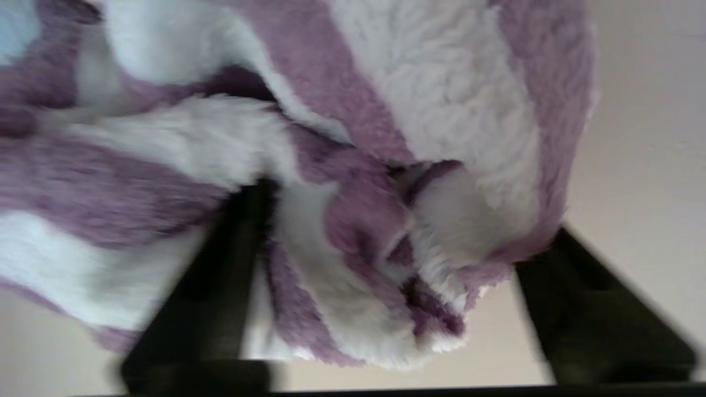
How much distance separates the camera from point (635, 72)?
129 mm
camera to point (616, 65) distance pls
129 mm
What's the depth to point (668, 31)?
123 mm
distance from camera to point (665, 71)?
128 mm
